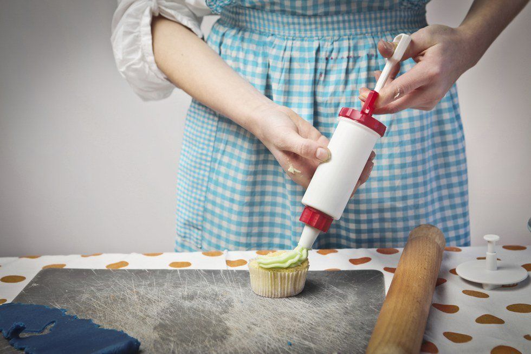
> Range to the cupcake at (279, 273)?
85.2 centimetres
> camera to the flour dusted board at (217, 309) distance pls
83.5 centimetres
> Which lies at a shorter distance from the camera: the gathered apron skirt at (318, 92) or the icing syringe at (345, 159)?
The icing syringe
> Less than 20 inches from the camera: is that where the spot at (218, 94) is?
No
